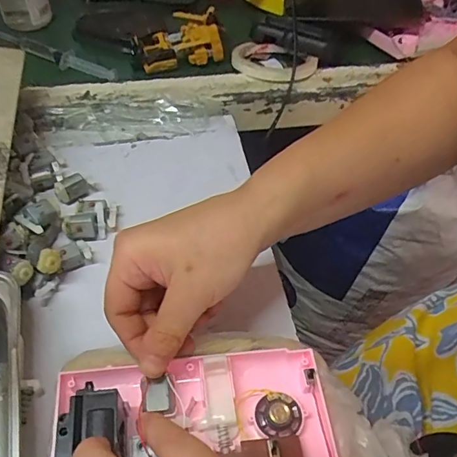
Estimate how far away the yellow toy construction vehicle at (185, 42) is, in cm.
55.2
